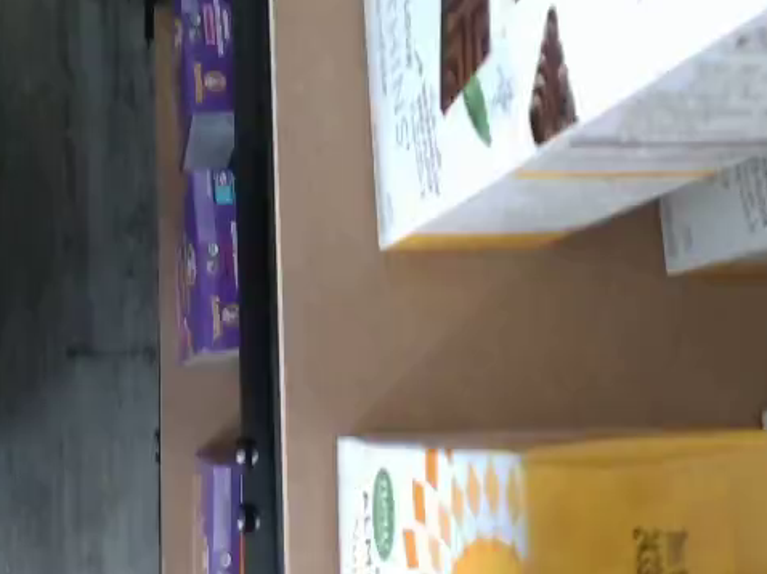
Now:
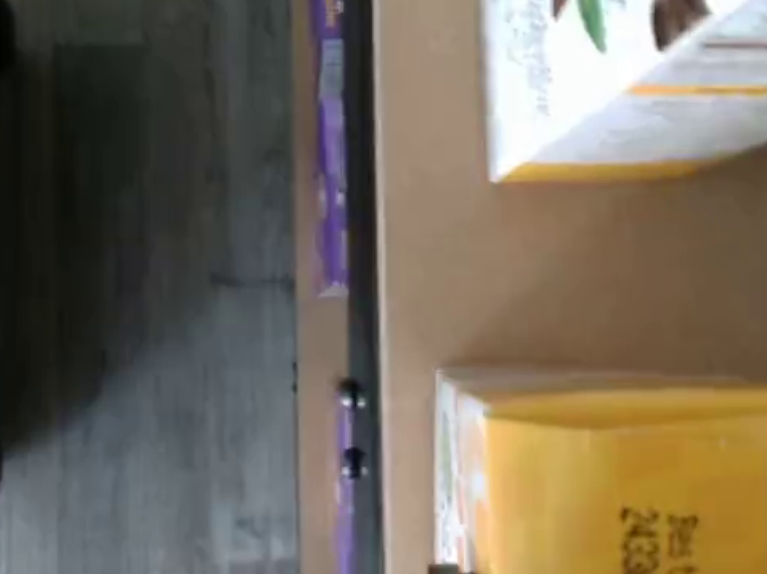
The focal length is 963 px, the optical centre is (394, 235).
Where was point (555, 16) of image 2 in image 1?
[444, 112]
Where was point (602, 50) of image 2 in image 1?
[487, 142]
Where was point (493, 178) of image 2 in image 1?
[383, 247]
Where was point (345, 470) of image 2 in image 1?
[239, 524]
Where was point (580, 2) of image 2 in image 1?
[466, 103]
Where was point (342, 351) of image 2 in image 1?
[207, 421]
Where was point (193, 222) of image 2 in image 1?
[50, 293]
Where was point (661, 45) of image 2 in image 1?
[538, 142]
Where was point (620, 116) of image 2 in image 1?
[500, 195]
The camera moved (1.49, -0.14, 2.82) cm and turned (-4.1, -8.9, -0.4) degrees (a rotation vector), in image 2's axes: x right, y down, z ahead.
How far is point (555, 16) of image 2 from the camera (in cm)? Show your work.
In image 1: (444, 112)
Lens distortion: small
With the camera's turn undone = (444, 112) rotated by (4.1, 8.9, 0.4) degrees = (599, 39)
Parallax in x = 599 - 555 = 44 px
Pixels from centre = 599 - 394 = 205 px
Depth = (focal length · move right - pixels from centre · move ahead) / parallax = (963 · 1.49 - 205 · 2.82) / 44 = (1434.87 - 578.1) / 44 = 856.77 / 44 = 19.5 cm
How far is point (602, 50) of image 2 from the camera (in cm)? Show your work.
In image 1: (487, 142)
Lens distortion: small
With the camera's turn undone = (487, 142) rotated by (4.1, 8.9, 0.4) degrees = (644, 69)
Parallax in x = 644 - 602 = 42 px
Pixels from centre = 644 - 394 = 250 px
Depth = (focal length · move right - pixels from centre · move ahead) / parallax = (963 · 1.49 - 250 · 2.82) / 42 = (1434.87 - 705) / 42 = 729.87 / 42 = 17.4 cm
